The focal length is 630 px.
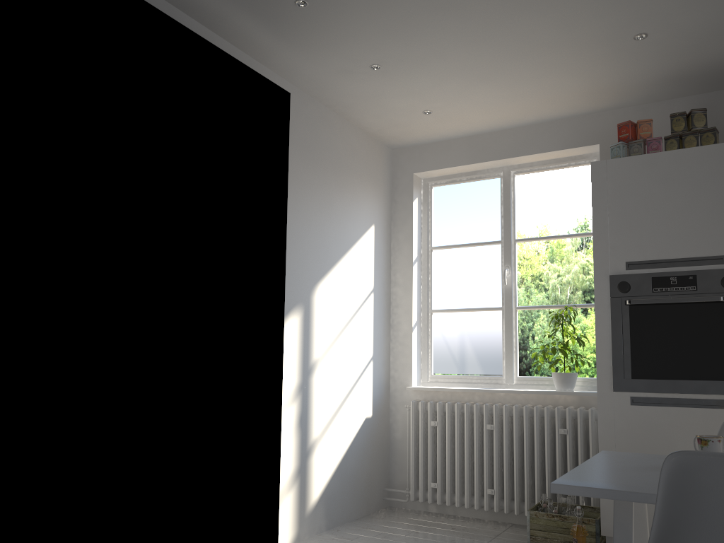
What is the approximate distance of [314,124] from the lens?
149 inches

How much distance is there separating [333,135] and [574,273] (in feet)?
29.6

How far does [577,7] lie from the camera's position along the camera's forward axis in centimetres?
280

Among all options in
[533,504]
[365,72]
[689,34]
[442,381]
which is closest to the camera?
[689,34]

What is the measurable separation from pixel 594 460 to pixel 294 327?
1.86 m

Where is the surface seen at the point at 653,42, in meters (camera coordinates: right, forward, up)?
(1.44, 3.08, 1.25)

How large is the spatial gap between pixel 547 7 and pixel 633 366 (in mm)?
1794

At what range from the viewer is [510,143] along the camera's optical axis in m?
4.21

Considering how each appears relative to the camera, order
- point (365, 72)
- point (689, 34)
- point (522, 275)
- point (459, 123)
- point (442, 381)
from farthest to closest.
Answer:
point (522, 275) > point (442, 381) > point (459, 123) > point (365, 72) > point (689, 34)

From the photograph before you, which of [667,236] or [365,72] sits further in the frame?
[365,72]

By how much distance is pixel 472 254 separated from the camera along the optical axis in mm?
4464

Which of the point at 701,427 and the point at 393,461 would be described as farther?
the point at 393,461

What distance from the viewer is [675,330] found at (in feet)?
10.3

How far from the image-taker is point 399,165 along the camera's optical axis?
4622 millimetres

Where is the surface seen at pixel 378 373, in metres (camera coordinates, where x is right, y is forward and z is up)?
(0.11, 4.34, -0.54)

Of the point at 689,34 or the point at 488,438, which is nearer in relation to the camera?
the point at 689,34

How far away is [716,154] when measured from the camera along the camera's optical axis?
312 centimetres

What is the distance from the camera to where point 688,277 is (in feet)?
10.2

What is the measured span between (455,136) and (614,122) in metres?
1.04

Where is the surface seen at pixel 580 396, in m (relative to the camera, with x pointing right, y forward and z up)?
(1.33, 3.82, -0.62)

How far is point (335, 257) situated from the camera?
392 centimetres

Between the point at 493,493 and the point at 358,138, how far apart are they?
96.6 inches

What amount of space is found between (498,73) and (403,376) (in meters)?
2.10
